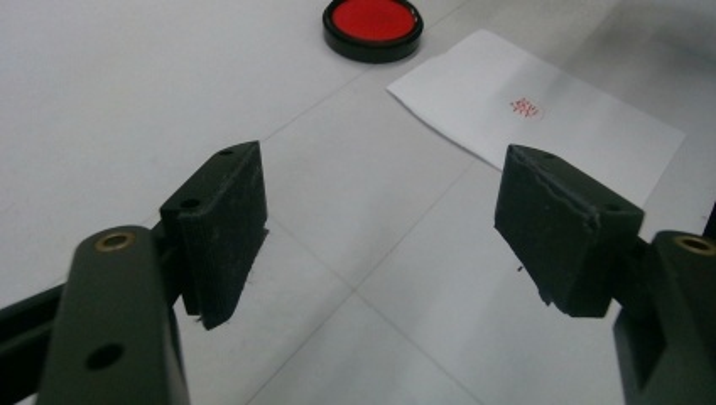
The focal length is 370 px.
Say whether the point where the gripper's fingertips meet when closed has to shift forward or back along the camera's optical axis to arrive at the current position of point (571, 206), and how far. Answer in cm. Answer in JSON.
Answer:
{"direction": "back", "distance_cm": 3.2}

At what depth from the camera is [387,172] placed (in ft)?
0.63

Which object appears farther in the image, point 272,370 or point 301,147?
point 301,147

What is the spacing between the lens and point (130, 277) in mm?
60

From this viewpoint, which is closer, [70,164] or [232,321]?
[232,321]

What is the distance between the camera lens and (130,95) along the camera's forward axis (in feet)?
0.69

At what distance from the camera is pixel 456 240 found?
0.566 ft

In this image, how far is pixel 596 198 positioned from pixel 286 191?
0.14 meters

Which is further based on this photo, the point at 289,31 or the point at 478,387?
the point at 289,31

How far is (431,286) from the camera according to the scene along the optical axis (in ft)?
0.52

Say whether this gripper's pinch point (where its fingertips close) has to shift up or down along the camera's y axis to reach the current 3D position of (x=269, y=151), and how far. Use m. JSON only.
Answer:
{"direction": "up", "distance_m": 0.023}

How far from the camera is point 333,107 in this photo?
8.54 inches

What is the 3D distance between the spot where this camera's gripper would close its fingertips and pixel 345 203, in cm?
7.4

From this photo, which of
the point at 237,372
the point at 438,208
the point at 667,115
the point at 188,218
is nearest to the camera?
the point at 188,218

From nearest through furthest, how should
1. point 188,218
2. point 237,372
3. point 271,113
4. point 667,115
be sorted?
point 188,218, point 237,372, point 271,113, point 667,115

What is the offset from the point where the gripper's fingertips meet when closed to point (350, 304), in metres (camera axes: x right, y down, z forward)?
(-0.008, 0.047, 0.045)

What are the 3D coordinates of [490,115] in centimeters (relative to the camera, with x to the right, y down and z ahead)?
(8.0, -5.3, 22.1)

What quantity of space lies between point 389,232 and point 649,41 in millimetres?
270

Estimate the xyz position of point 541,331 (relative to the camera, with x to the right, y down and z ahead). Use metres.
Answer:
(0.076, 0.053, 0.151)

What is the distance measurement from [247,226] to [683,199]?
8.91 inches

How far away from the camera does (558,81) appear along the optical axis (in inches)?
9.56

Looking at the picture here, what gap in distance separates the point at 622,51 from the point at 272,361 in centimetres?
31.4

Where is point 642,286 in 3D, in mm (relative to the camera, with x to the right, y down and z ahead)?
(51, 15, 65)

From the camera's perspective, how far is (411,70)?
240 mm

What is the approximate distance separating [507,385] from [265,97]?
0.626 feet

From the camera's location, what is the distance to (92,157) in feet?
0.61

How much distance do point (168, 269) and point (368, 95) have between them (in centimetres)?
17.8
